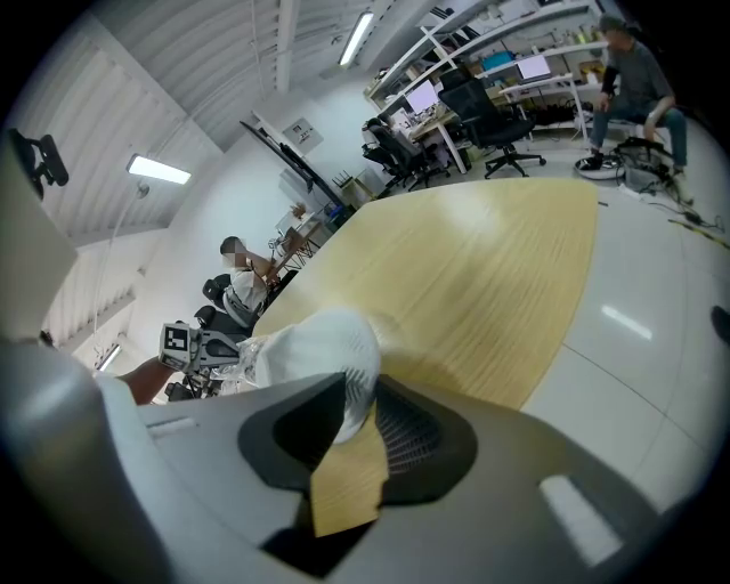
The image puts the spot at [364, 251] at a depth of 0.32 metres.
The spot at [446, 254] and the spot at [228, 153] are 3.84 metres apart.
The distance between the lens and the spot at [410, 329] is 0.15 metres.
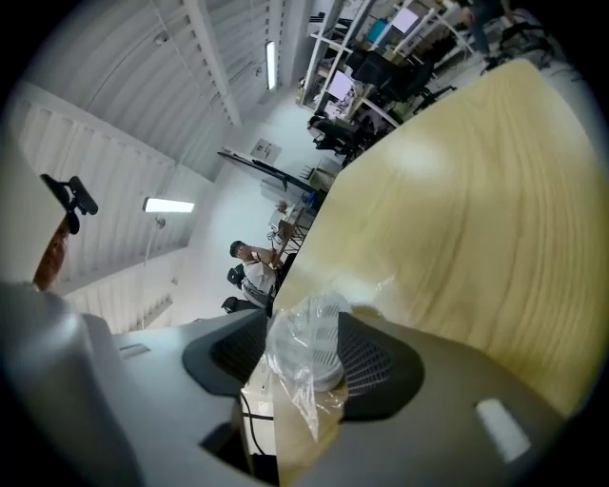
The image puts the spot at [264, 205] at a depth of 3.15 metres.
The spot at [218, 156] and the spot at [274, 239] are 3.03 metres apart.
The distance between the lens and the spot at [200, 188] is 2.86 metres.
